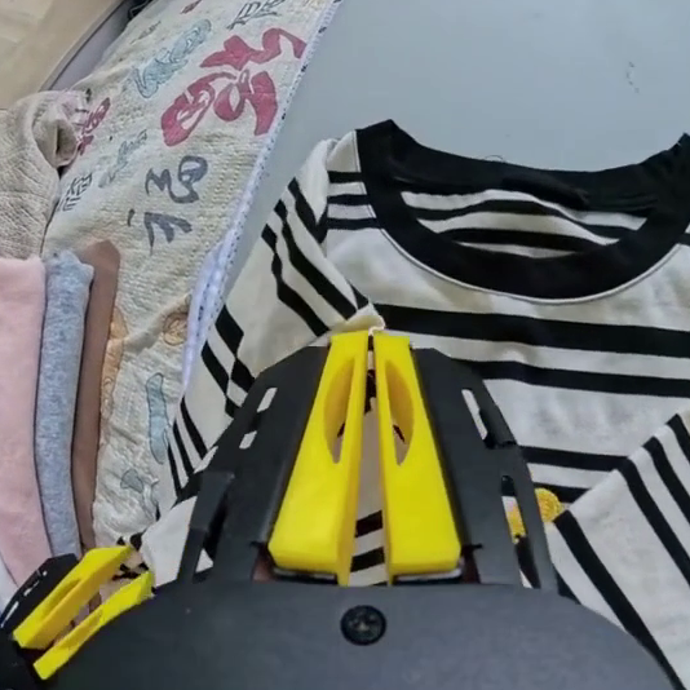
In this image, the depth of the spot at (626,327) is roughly 149 millimetres.
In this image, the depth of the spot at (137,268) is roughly 345 millimetres.
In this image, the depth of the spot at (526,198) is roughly 172 millimetres.
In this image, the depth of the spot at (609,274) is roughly 152 millimetres.
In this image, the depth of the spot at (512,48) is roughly 215 millimetres.
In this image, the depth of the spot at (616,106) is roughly 176 millimetres.
